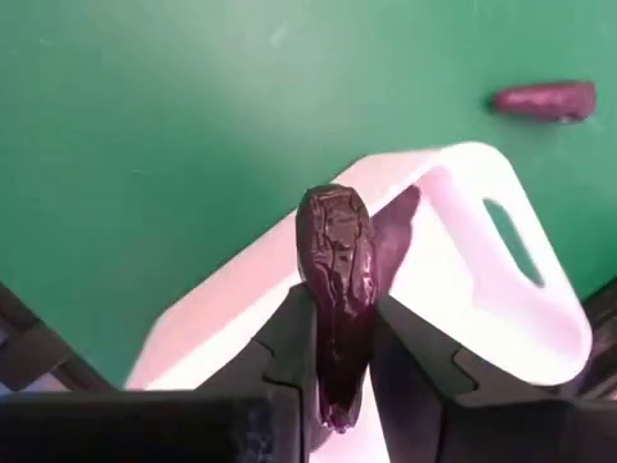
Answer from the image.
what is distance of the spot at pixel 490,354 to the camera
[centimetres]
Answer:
23.0 cm or so.
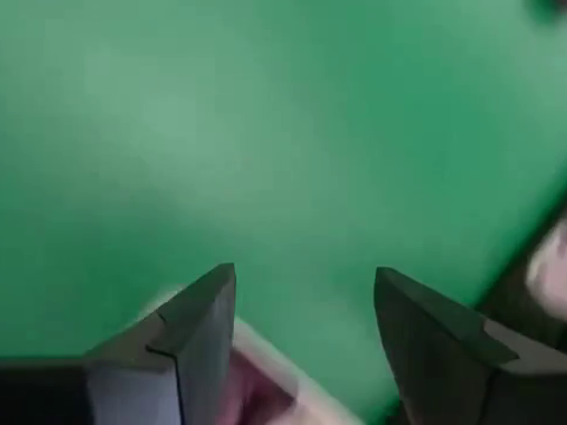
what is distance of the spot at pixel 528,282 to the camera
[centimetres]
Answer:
25.4 cm or so.
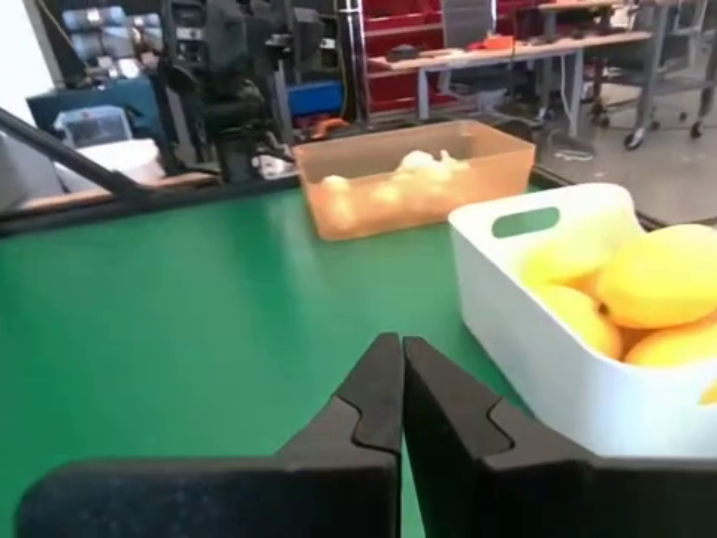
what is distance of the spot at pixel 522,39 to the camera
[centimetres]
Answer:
349.8 cm or so.
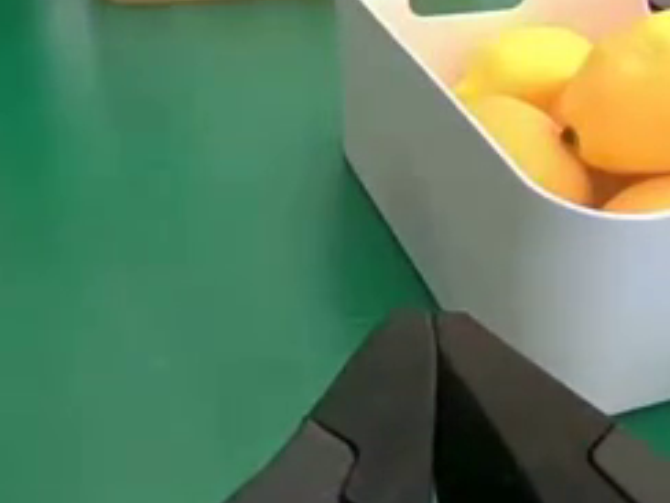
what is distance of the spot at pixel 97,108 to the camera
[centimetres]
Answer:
39.7 cm or so.
